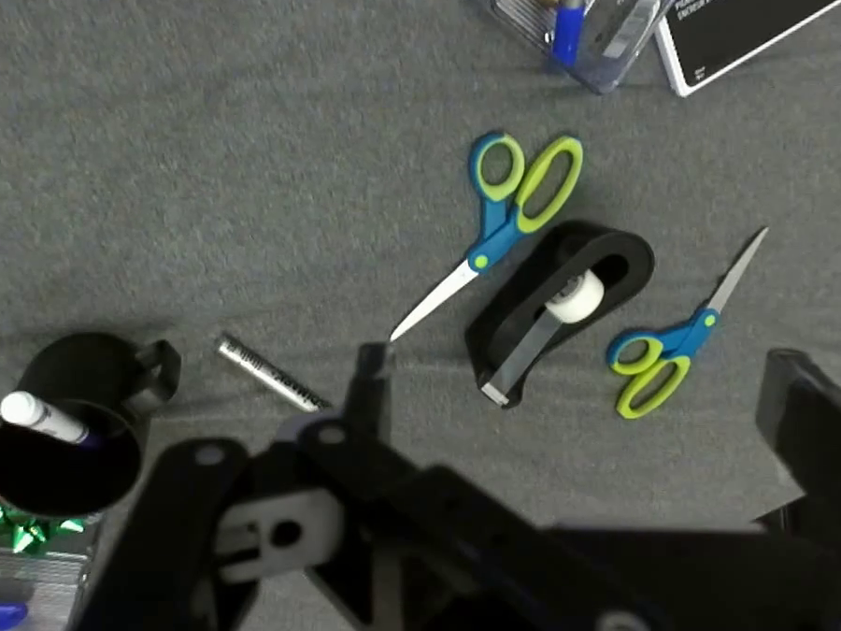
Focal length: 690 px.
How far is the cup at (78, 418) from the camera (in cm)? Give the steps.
True span ≈ 12.0 cm
Endpoints: (37, 516), (114, 334)
Span in pixels = √((114 − 37)² + (516 − 334)²) = 198 px
Distance = focal length × true span ÷ span in pixels = 690 × 12.0 ÷ 198 = 41.8 cm
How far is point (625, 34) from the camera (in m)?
0.478
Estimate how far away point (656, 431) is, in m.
0.658
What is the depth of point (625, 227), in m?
0.561
